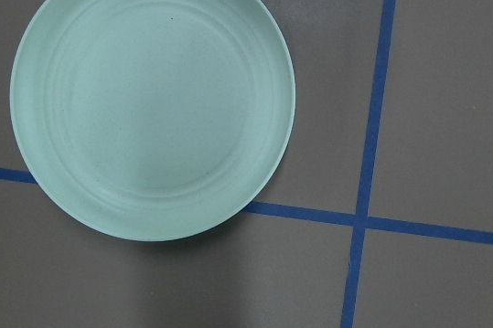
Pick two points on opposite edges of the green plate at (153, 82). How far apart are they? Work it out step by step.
True size ≈ 22.9 cm
Edges: (10, 96), (294, 96)
Apparent size = 294 − 10 = 284 px
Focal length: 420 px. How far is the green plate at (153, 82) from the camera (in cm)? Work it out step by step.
Depth = focal length × true size / apparent size = 420 × 22.9 / 284 = 33.9 cm
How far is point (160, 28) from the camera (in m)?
0.36
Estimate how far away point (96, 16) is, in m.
0.35
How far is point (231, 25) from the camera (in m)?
0.35
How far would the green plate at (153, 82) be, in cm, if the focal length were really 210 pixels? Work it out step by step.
Depth = focal length × true size / apparent size = 210 × 22.9 / 284 = 16.9 cm
